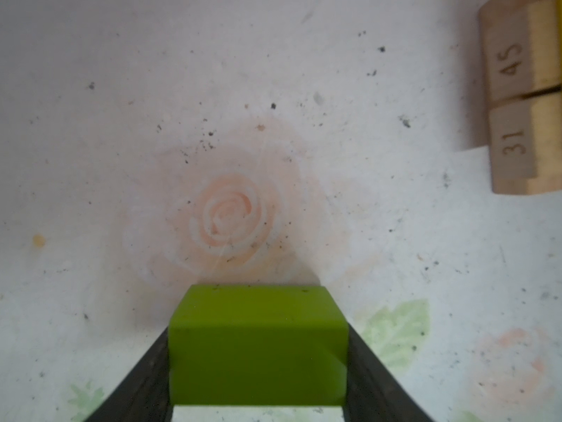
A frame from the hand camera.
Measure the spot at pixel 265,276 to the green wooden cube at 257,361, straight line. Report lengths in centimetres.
3.5
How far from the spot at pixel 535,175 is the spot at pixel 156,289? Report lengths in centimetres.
15.1
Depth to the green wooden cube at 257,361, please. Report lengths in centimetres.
8.0
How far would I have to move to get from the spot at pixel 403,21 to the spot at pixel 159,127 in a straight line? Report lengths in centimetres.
11.2
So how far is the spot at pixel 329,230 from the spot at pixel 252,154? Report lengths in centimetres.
4.7
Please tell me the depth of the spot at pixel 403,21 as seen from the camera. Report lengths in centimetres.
10.3
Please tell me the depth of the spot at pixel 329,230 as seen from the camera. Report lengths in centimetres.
11.0
